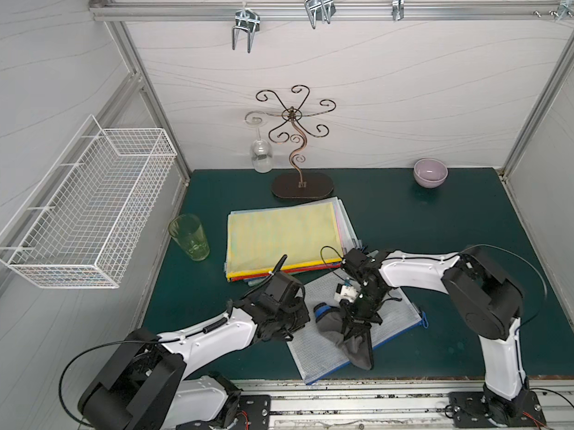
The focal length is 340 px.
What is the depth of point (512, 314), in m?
0.546
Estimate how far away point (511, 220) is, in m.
1.122
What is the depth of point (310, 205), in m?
1.130
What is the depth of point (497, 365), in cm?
59.9
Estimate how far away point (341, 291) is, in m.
0.881
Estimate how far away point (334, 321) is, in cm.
84.4
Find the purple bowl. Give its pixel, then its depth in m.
(429, 173), 1.202 m
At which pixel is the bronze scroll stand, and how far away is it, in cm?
(288, 187), 118.0 cm
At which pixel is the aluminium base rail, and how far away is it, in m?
(571, 409), 0.689 m
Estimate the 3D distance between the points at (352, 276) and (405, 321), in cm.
20.4
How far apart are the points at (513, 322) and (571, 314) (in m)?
0.560
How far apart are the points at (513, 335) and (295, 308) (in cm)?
46.1
